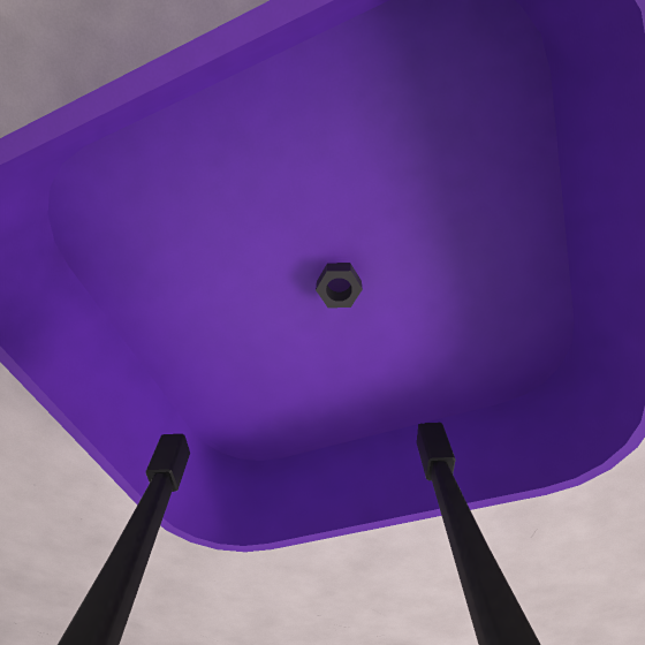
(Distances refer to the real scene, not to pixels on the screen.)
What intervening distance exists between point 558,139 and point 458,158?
0.039 meters

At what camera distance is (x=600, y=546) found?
1.022 ft

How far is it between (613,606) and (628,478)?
0.565 ft

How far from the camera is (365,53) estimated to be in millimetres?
154

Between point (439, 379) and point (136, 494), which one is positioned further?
point (439, 379)

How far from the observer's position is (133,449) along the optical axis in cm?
20.6

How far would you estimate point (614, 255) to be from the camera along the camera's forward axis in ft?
0.496

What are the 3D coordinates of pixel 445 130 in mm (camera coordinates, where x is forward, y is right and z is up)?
(166, 50, 78)

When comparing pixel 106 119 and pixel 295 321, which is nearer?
pixel 106 119

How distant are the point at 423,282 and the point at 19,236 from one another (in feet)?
0.594

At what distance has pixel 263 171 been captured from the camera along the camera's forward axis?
177 mm

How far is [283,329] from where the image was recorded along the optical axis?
21.8cm

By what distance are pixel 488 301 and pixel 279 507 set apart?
16.3 cm

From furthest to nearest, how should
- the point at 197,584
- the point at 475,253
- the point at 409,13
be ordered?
the point at 197,584 > the point at 475,253 > the point at 409,13

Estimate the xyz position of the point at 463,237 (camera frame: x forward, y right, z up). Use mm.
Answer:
(189, 65, 39)

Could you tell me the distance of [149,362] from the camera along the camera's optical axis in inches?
9.11

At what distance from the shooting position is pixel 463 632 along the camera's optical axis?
38.8 centimetres
